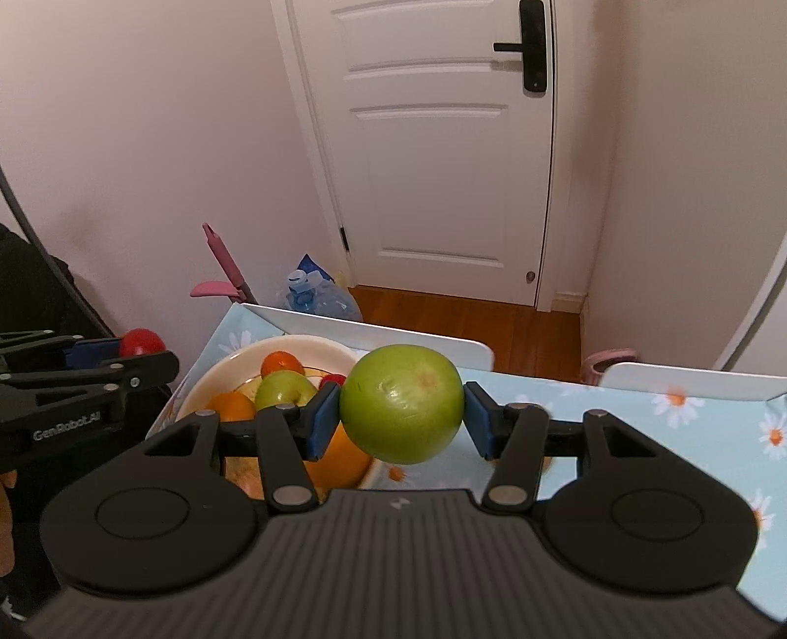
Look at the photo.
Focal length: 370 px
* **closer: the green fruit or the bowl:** The green fruit.
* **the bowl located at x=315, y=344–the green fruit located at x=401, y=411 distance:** 240 mm.
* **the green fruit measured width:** 44 mm.
